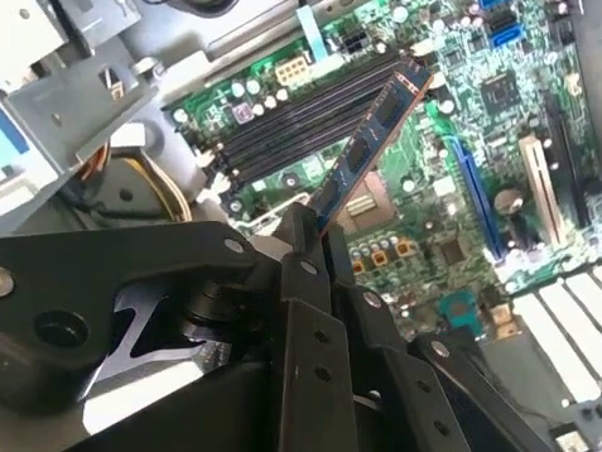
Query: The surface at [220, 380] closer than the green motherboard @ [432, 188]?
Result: Yes.
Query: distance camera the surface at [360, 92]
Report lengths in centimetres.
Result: 31.7
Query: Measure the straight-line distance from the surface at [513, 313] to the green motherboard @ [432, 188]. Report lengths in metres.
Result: 0.119
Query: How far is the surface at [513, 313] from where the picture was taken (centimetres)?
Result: 38.0
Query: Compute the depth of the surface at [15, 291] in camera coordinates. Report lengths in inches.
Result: 2.7
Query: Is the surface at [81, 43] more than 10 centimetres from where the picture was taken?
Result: Yes.
